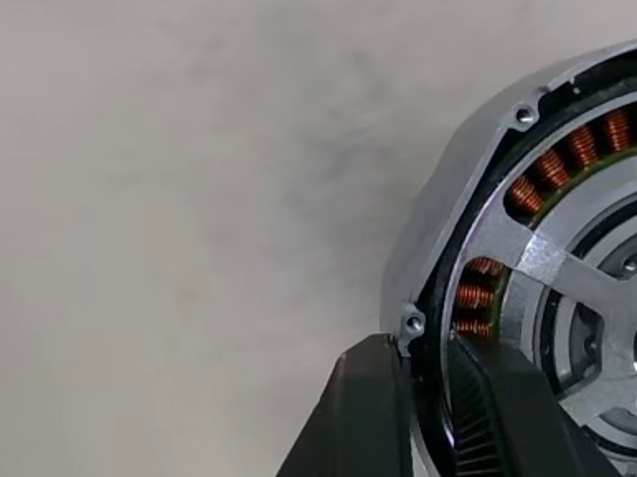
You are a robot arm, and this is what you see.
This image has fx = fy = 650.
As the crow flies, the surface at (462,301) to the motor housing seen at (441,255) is 0.8cm.
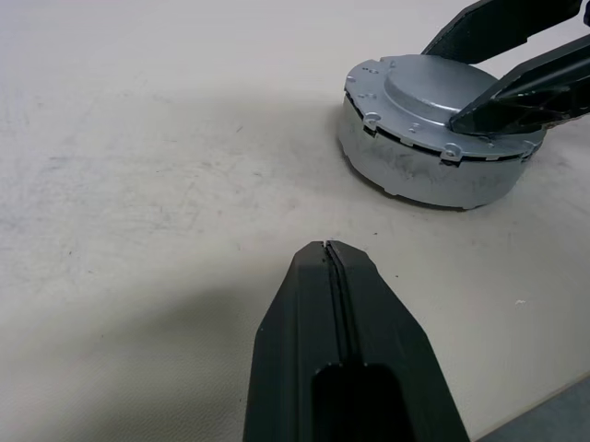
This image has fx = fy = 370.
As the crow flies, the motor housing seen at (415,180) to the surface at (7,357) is 15.5cm.
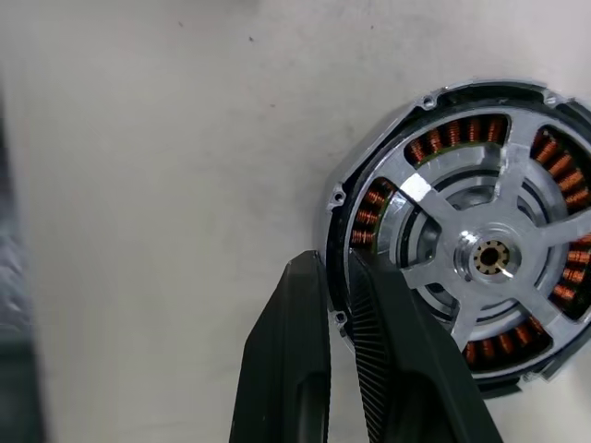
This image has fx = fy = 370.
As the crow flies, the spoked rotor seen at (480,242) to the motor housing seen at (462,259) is 0.6cm.
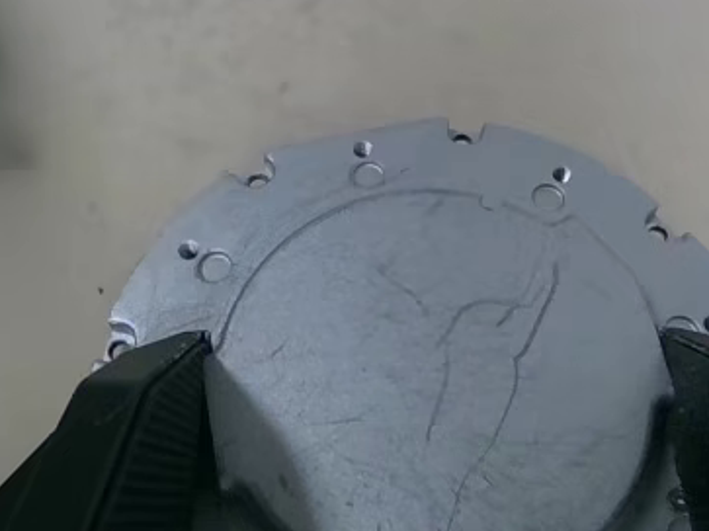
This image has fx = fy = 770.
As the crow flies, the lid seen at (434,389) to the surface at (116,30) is 12.8cm.
